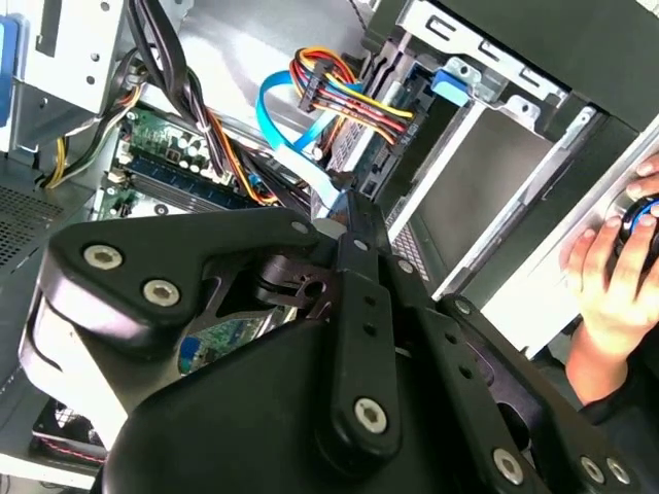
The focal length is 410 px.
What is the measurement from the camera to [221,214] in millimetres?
100

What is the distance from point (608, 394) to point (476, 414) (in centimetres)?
64.6

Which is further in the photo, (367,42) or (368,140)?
(368,140)

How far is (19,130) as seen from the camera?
0.186 metres

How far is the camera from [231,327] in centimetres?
44.1

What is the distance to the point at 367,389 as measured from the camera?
0.224 ft

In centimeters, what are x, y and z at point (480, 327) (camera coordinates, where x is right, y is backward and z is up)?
(4.2, -11.3, -2.3)

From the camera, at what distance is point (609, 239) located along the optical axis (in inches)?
15.30

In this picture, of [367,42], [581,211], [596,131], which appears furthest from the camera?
[581,211]

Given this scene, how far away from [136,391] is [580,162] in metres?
0.201

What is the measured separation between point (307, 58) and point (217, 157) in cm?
11.8

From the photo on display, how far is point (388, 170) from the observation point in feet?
0.686

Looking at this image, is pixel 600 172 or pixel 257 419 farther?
pixel 600 172

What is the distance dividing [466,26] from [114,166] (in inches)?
11.05

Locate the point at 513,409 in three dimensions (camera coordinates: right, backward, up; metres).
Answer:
(0.046, -0.101, -0.041)

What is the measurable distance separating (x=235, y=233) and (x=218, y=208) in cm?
25.6

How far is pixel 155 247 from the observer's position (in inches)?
3.13

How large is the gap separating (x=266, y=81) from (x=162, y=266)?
0.460 ft

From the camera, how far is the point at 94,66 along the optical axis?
167mm

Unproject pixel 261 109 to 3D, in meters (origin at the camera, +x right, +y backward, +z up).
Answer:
(-0.029, -0.176, 0.059)

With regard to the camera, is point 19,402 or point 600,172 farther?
point 19,402

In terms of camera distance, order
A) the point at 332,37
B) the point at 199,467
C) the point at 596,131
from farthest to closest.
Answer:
the point at 332,37 > the point at 596,131 > the point at 199,467

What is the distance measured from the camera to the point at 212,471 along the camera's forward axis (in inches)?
2.10
